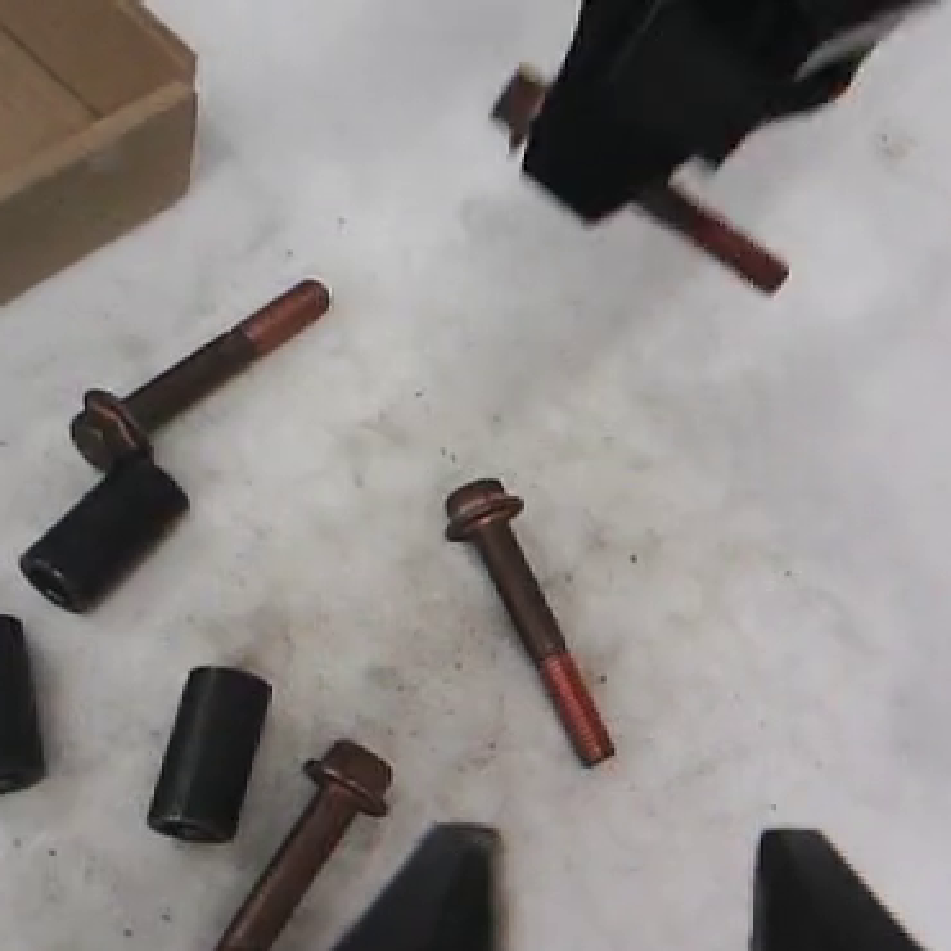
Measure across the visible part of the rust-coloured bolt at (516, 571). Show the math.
Physical size: about 6.2 cm
Opposite edges: (467, 487), (598, 711)
Apparent size = sqrt((598 - 467)^2 + (711 - 487)^2) = 259 px
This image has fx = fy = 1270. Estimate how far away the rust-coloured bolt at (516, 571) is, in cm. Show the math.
Distance = focal length * physical size / apparent size = 1270 * 6.2 / 259 = 30.4 cm
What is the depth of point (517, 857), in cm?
28.6
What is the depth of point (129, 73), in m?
0.318
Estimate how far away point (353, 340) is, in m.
0.331
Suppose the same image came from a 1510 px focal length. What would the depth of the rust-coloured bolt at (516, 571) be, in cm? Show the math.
Distance = focal length * physical size / apparent size = 1510 * 6.2 / 259 = 36.1 cm
